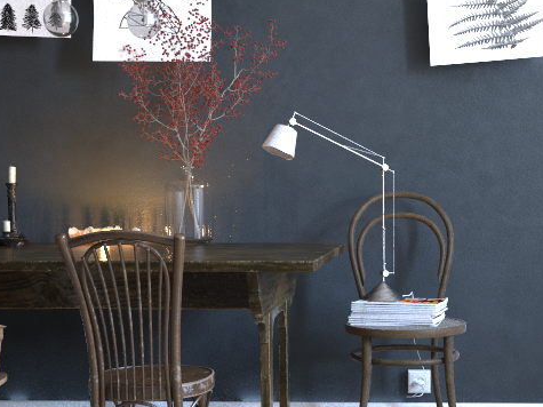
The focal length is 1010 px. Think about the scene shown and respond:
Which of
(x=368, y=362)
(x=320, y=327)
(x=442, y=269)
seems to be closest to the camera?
(x=368, y=362)

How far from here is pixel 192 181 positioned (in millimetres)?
3797

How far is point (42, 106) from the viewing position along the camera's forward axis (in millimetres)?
4197

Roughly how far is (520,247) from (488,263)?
0.46ft

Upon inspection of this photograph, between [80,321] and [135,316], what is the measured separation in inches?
8.9

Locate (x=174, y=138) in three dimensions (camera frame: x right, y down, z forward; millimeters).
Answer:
(-380, -254, 4120)

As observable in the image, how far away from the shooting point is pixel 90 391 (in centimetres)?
273

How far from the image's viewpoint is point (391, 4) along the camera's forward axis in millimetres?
3984

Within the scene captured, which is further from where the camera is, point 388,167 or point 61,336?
point 61,336

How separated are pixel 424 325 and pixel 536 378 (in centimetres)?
73

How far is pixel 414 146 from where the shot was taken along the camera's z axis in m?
3.97

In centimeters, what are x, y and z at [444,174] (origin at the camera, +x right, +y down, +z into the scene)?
(68, -12, 396)

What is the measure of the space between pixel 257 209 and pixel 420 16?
39.0 inches

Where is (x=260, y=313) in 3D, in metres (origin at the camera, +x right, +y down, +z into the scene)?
(-0.03, 0.33, 3.01)

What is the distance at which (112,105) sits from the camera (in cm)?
416

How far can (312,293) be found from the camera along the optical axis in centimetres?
404

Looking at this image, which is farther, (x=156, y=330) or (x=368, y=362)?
(x=156, y=330)

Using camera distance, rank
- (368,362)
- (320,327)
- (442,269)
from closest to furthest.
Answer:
(368,362)
(442,269)
(320,327)

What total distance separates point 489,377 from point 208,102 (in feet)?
5.00

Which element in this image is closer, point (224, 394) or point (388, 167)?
point (388, 167)

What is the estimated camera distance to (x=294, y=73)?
159 inches

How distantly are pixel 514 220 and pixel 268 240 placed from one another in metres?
0.98

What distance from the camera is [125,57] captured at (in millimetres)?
4022
